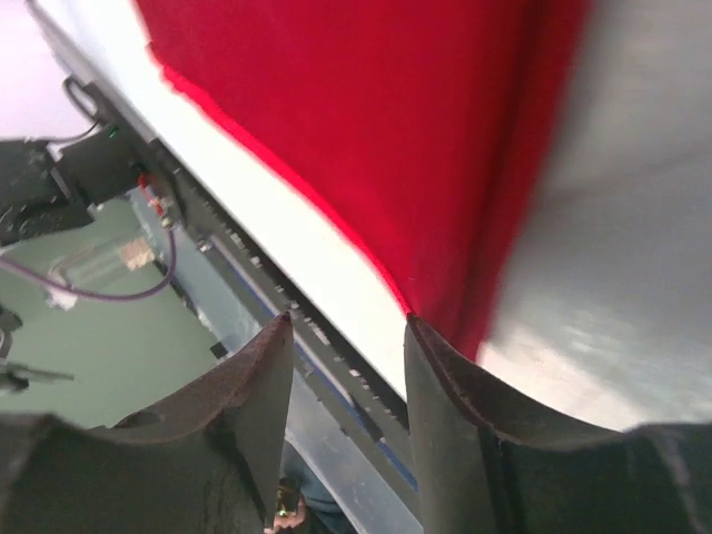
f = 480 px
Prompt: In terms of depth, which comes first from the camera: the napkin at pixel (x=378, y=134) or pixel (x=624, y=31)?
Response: pixel (x=624, y=31)

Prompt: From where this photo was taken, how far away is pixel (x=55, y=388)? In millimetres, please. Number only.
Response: 1024

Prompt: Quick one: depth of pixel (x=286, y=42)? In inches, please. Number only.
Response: 6.1

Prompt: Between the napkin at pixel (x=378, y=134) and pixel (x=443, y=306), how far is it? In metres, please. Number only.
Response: 0.058

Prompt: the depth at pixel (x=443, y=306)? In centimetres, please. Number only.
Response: 15.6

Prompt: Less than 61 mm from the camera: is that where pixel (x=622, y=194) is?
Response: no

